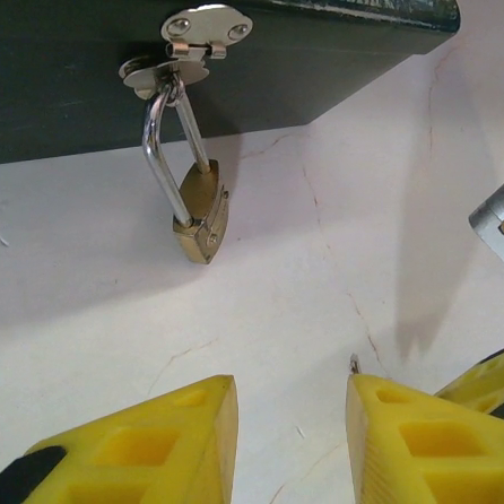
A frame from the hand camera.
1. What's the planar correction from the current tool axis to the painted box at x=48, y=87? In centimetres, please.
left by 5.6 centimetres, up by 5.7 centimetres
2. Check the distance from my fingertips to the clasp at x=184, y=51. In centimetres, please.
7.9 centimetres
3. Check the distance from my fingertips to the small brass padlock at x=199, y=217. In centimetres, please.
7.0 centimetres
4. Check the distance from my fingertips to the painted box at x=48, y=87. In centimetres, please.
8.8 centimetres
